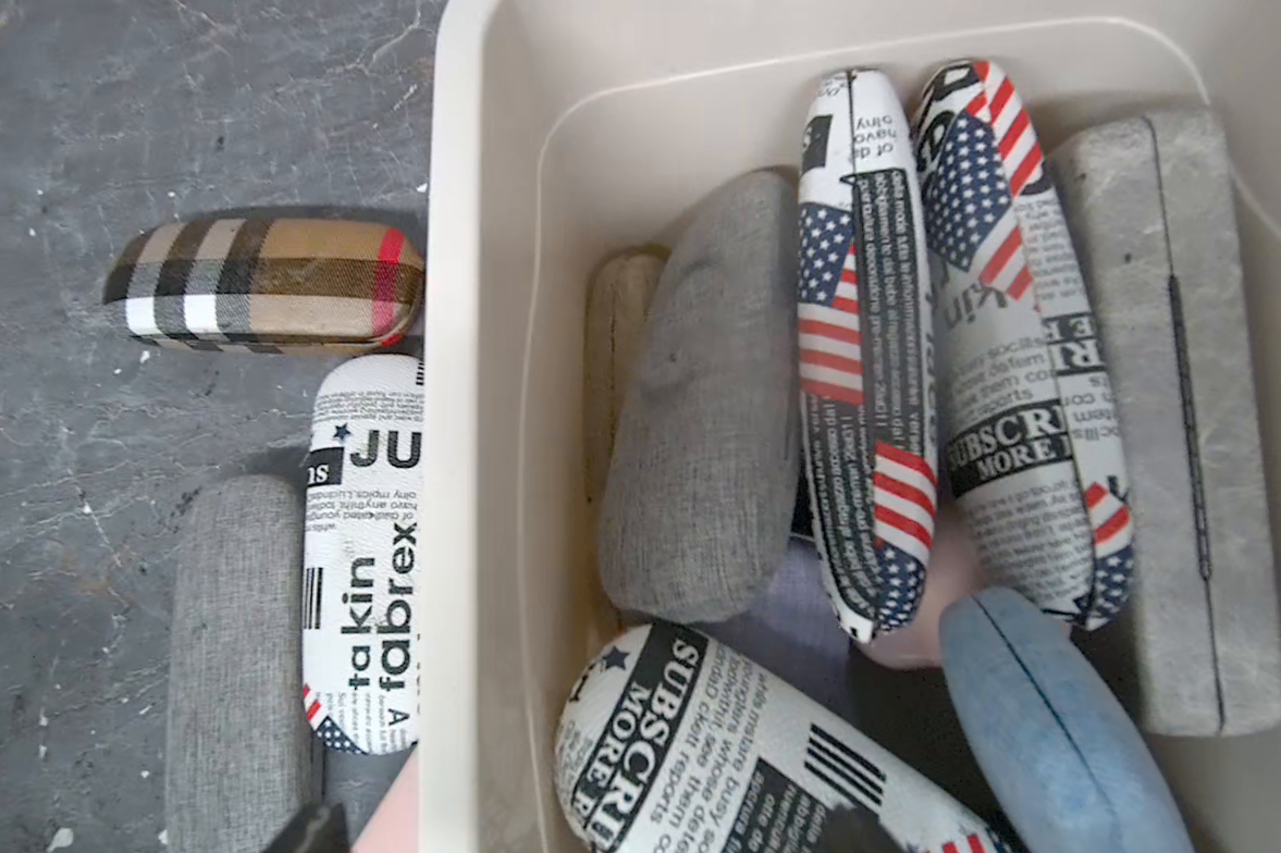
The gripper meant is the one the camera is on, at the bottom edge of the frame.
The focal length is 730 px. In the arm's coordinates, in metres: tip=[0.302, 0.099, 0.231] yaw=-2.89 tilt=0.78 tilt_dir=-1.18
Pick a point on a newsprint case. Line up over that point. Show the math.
Newsprint case: at (744, 808)
Going straight down, the gripper lands at: (646, 766)
Gap right in the image: about 0.022 m
Gap up in the image: about -0.009 m
Image right, in the arm's axes = (cos(yaw), sin(yaw)) = (cos(-2.89), sin(-2.89)) = (-0.969, -0.249)
Image up, in the arm's axes = (-sin(yaw), cos(yaw)) = (0.249, -0.969)
Move = gap right * image right + gap up * image up = 0.022 * (-0.969, -0.249) + (-0.009) * (0.249, -0.969) = (-0.024, 0.003) m
Target = tip + move = (0.302, 0.099) + (-0.024, 0.003) = (0.278, 0.102) m
Distance to move = sqrt((-0.024)^2 + 0.003^2) = 0.024 m
Lined up to begin with (within 0.02 m)? 0.024 >= 0.02, so no
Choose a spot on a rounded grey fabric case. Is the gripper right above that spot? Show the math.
Rounded grey fabric case: at (702, 413)
Going straight down, the gripper lands at: (646, 766)
Gap right in the image: about 0.016 m
Gap up in the image: about 0.086 m
Image right, in the arm's axes = (cos(yaw), sin(yaw)) = (cos(-2.89), sin(-2.89)) = (-0.969, -0.249)
Image up, in the arm's axes = (-sin(yaw), cos(yaw)) = (0.249, -0.969)
Move = gap right * image right + gap up * image up = 0.016 * (-0.969, -0.249) + 0.086 * (0.249, -0.969) = (0.006, -0.087) m
Target = tip + move = (0.302, 0.099) + (0.006, -0.087) = (0.308, 0.012) m
Distance to move = sqrt(0.006^2 + (-0.087)^2) = 0.087 m
Lined up (within 0.02 m)? 0.087 >= 0.02, so no
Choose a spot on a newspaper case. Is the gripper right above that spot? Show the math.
Newspaper case: at (371, 561)
Going straight down, the gripper lands at: (646, 766)
Gap right in the image: about -0.122 m
Gap up in the image: about 0.059 m
Image right, in the arm's axes = (cos(yaw), sin(yaw)) = (cos(-2.89), sin(-2.89)) = (-0.969, -0.249)
Image up, in the arm's axes = (-sin(yaw), cos(yaw)) = (0.249, -0.969)
Move = gap right * image right + gap up * image up = -0.122 * (-0.969, -0.249) + 0.059 * (0.249, -0.969) = (0.133, -0.027) m
Target = tip + move = (0.302, 0.099) + (0.133, -0.027) = (0.435, 0.072) m
Distance to move = sqrt(0.133^2 + (-0.027)^2) = 0.136 m
Lined up (within 0.02 m)? 0.136 >= 0.02, so no
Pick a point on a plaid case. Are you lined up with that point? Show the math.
Plaid case: at (269, 284)
Going straight down, the gripper lands at: (646, 766)
Gap right in the image: about -0.182 m
Gap up in the image: about 0.180 m
Image right, in the arm's axes = (cos(yaw), sin(yaw)) = (cos(-2.89), sin(-2.89)) = (-0.969, -0.249)
Image up, in the arm's axes = (-sin(yaw), cos(yaw)) = (0.249, -0.969)
Move = gap right * image right + gap up * image up = -0.182 * (-0.969, -0.249) + 0.180 * (0.249, -0.969) = (0.221, -0.129) m
Target = tip + move = (0.302, 0.099) + (0.221, -0.129) = (0.523, -0.030) m
Distance to move = sqrt(0.221^2 + (-0.129)^2) = 0.256 m
Lined up (within 0.02 m)? 0.256 >= 0.02, so no
